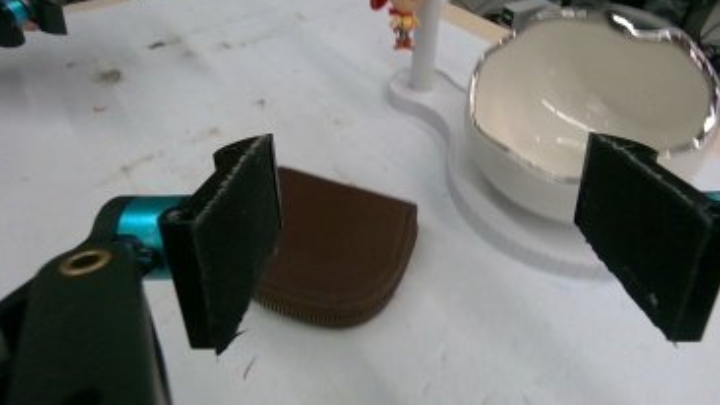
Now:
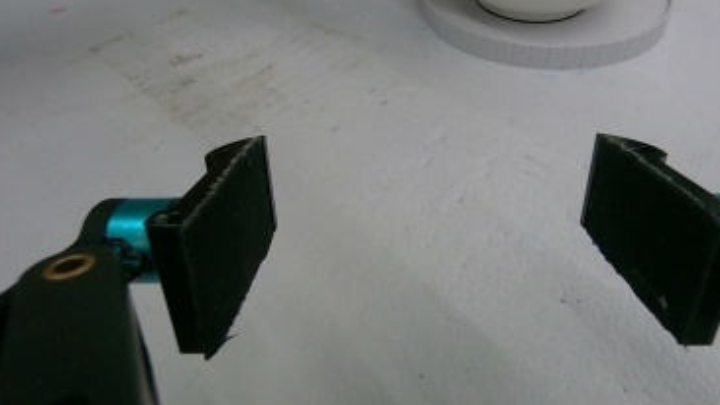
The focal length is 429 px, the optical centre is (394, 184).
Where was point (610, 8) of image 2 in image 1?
hidden
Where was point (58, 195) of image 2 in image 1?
hidden
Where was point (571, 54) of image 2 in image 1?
[585, 265]
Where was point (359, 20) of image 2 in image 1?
[382, 172]
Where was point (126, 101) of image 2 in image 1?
hidden
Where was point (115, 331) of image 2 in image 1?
on the gripper
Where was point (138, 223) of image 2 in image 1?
on the gripper
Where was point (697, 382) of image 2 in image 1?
out of view
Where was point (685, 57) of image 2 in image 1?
hidden
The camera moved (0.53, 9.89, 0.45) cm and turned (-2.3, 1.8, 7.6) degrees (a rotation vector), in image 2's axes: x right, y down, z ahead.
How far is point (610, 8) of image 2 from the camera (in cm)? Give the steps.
Match in image 1: hidden, so can't triangulate
Depth by eye ≈ 27.7 cm
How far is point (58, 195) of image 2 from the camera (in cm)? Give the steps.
Match in image 1: hidden, so can't triangulate
Depth by eye ≈ 20.3 cm
